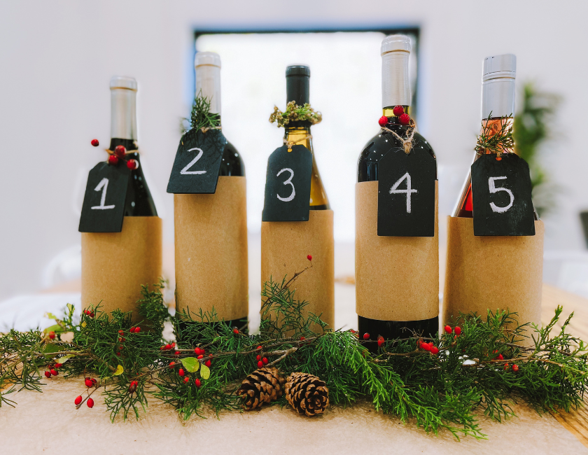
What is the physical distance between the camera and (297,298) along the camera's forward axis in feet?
1.57

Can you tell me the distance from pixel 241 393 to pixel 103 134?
2.19m

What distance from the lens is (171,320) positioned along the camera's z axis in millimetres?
500

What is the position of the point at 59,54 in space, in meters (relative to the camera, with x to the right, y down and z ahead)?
(-1.12, -0.82, 1.80)

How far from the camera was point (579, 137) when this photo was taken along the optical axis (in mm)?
2719

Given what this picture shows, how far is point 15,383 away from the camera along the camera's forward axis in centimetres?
44

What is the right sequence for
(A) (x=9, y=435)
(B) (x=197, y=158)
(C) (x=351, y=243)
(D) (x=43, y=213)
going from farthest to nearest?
(C) (x=351, y=243) > (D) (x=43, y=213) > (B) (x=197, y=158) > (A) (x=9, y=435)

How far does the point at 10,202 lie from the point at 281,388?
5.08 feet

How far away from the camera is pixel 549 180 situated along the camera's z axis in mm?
2717

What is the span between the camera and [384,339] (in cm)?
44

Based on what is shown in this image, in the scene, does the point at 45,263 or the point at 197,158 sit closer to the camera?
the point at 197,158

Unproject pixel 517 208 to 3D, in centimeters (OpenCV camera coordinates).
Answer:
(25, -2, 42)

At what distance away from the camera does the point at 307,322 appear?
451 millimetres

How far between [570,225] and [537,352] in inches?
120

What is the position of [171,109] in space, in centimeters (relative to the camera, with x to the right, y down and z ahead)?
(-98, -94, 301)

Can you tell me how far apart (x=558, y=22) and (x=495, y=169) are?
3.19 m

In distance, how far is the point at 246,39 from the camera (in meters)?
3.11

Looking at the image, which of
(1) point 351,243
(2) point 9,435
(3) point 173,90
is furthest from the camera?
(3) point 173,90

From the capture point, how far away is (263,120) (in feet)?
10.4

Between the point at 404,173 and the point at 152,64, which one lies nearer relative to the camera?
the point at 404,173

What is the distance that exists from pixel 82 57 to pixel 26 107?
66 cm

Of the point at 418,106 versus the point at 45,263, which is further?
the point at 418,106

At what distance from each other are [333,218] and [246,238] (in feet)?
0.41
